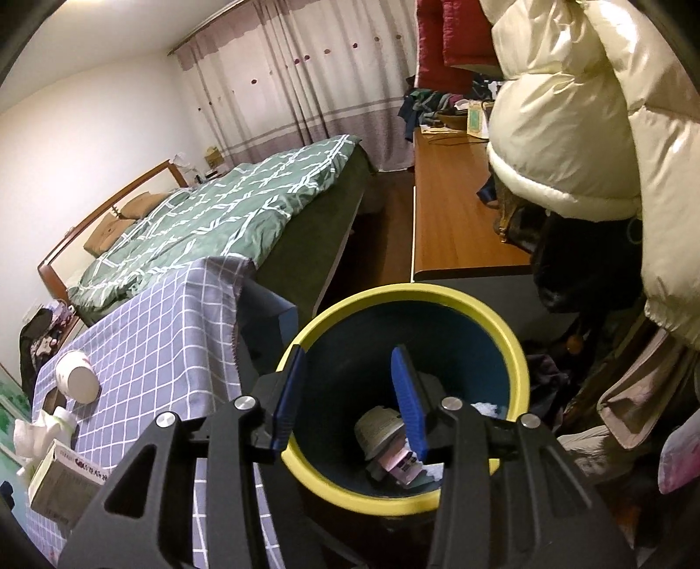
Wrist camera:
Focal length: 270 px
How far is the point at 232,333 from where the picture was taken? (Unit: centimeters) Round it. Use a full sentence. The distance from the camera to the point at 232,333 is 29 centimeters.
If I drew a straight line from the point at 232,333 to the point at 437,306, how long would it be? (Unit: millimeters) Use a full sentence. The direct distance between the point at 232,333 and the point at 437,306 works out to 236 millimeters.
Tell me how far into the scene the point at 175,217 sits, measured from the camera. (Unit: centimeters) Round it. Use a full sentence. From the lens, the point at 175,217 is about 157 centimeters away.
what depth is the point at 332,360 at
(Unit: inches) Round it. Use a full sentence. Measured from the camera, the point at 332,360 is 12 inches away.
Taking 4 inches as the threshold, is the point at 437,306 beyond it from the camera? Yes.
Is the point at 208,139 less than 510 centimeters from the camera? Yes.
